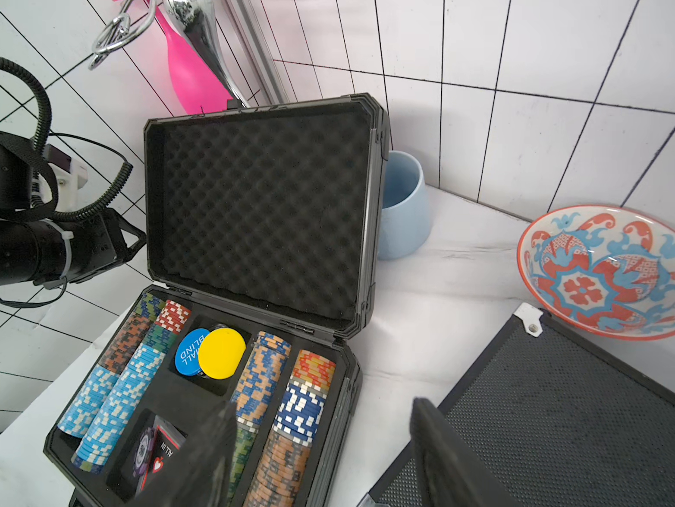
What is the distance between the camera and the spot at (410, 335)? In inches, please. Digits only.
12.9

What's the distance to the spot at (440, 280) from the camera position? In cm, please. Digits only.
35.3

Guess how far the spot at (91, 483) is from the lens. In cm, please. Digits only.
28.5

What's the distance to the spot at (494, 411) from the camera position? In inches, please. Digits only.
8.7

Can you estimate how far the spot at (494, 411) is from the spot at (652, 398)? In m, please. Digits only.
0.095

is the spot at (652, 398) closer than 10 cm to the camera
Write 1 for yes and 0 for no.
0

